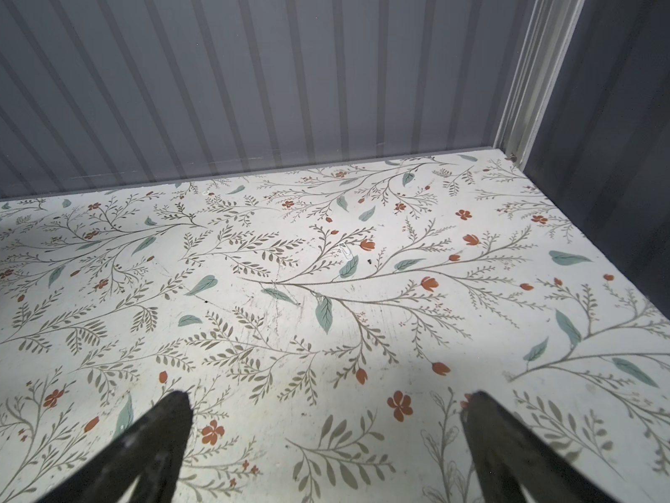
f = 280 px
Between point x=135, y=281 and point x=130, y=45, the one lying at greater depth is point x=130, y=45.
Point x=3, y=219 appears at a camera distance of 40 cm.
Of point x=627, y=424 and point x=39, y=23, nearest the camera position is point x=627, y=424.
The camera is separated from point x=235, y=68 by 38 cm.
